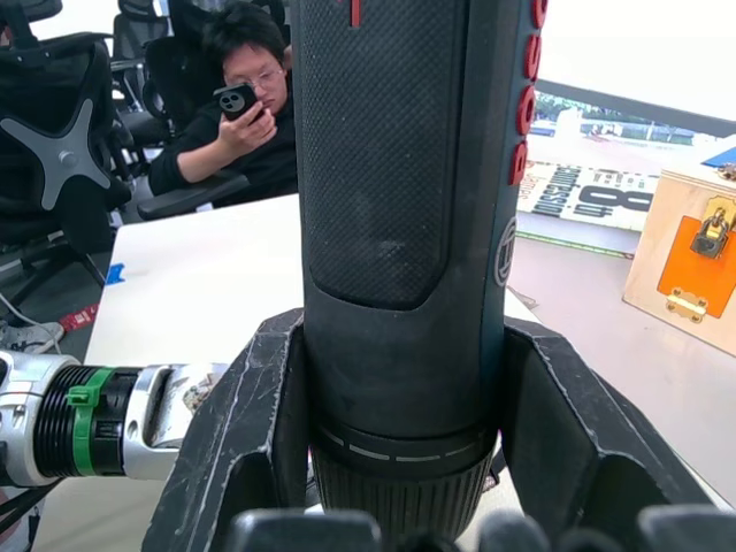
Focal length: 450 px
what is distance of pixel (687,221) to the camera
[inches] 14.1 in
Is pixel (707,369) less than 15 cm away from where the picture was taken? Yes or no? no
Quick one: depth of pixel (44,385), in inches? 8.4 in
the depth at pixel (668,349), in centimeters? 36.7 cm
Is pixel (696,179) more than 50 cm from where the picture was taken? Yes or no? no
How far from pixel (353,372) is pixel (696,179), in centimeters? 38.0 cm
